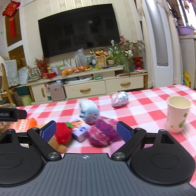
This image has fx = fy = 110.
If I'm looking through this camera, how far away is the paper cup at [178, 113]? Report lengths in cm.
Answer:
Depth: 20.9 cm.
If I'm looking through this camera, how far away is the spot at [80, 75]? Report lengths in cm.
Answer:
Depth: 133.0 cm.
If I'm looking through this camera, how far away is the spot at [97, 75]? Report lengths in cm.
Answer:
Depth: 138.5 cm.
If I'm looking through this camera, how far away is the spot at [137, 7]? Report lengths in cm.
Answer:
Depth: 104.7 cm.
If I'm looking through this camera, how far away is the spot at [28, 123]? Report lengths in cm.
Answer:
Depth: 26.0 cm.
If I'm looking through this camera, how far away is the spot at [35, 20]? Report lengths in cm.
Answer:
Depth: 126.2 cm.
